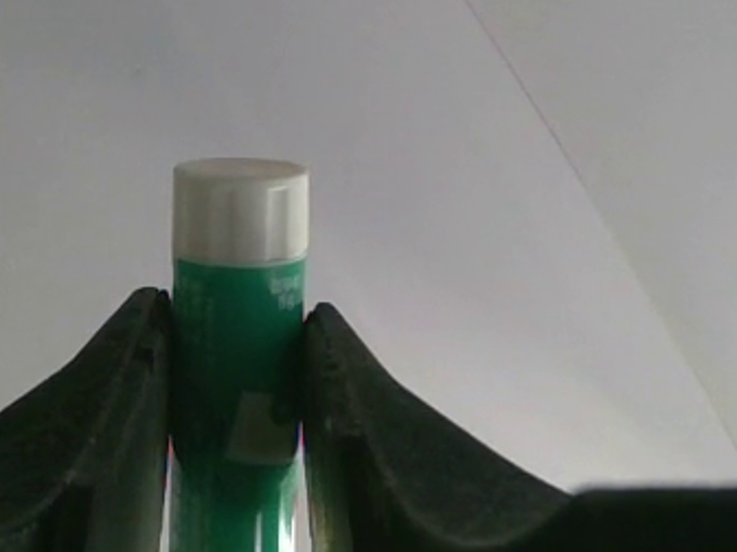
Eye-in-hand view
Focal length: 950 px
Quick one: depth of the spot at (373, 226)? ~83.9 centimeters
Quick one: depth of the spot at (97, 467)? ~8.1 centimeters
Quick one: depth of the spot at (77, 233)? ~75.6 centimeters
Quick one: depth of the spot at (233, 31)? ~78.4 centimeters
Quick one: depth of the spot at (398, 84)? ~83.6 centimeters
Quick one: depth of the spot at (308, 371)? ~12.6 centimeters
